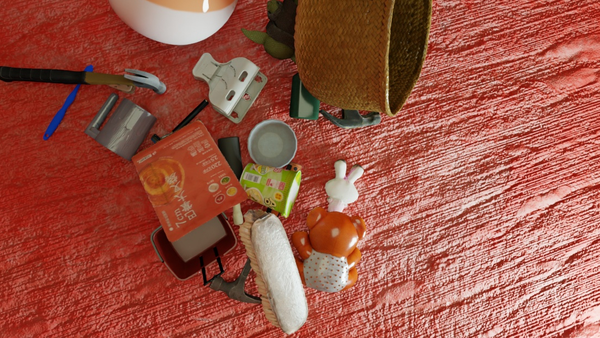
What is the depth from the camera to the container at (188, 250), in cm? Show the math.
Opposite edges: (160, 261), (229, 222)
True size across the view ≈ 15.3 cm
Size in the image = √((229 - 160)² + (261 - 222)²) = 79 px
Focal length ≈ 500 px
Distance from the camera = focal length · true size / size in the image = 500 · 15.3 / 79 = 96.8 cm
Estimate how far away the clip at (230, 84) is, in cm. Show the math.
Opposite edges: (196, 62), (254, 101)
True size across the view ≈ 14.7 cm
Size in the image = √((254 - 196)² + (101 - 62)²) = 70 px
Distance from the camera = focal length · true size / size in the image = 500 · 14.7 / 70 = 105.0 cm
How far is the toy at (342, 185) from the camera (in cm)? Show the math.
Opposite edges: (343, 159), (331, 211)
True size across the view ≈ 11.6 cm
Size in the image = √((343 - 331)² + (211 - 159)²) = 53 px
Distance from the camera = focal length · true size / size in the image = 500 · 11.6 / 53 = 109.4 cm
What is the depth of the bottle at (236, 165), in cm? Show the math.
Opposite edges: (224, 138), (242, 223)
True size across the view ≈ 18.5 cm
Size in the image = √((242 - 224)² + (223 - 138)²) = 87 px
Distance from the camera = focal length · true size / size in the image = 500 · 18.5 / 87 = 106.3 cm
